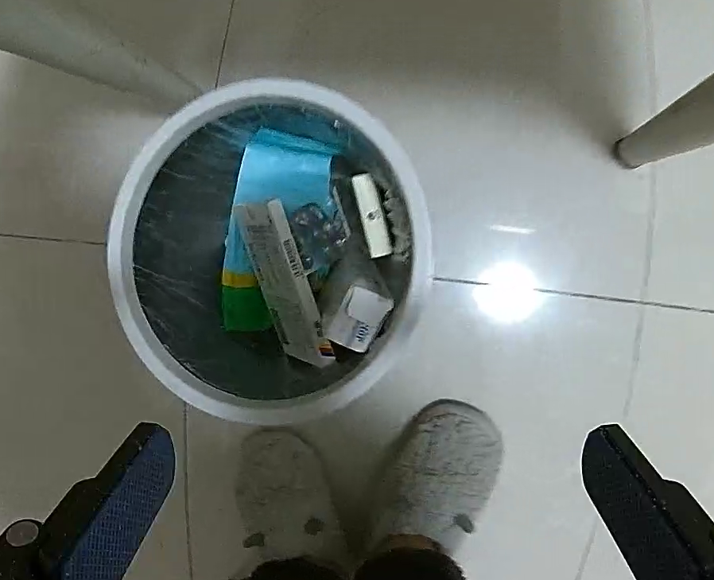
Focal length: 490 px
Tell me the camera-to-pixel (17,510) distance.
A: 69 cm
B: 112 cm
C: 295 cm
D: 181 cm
A: 69 cm

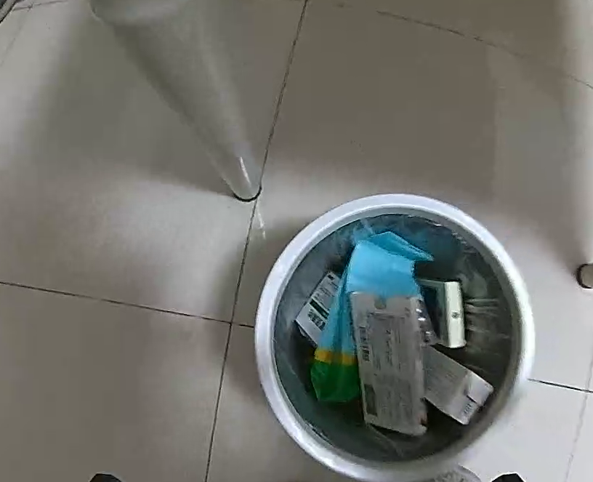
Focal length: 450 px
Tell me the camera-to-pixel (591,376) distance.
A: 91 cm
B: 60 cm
B: 60 cm

